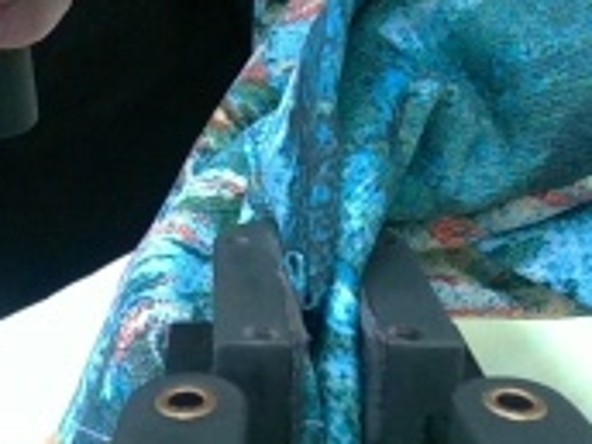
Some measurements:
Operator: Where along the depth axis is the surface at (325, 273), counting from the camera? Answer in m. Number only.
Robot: 0.10
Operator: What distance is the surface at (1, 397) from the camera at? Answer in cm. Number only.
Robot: 118
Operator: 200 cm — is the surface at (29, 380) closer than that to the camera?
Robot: yes
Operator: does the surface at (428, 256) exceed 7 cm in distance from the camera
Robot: yes
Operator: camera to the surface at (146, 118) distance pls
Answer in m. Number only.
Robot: 1.03
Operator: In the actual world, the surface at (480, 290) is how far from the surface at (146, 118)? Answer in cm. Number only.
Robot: 95
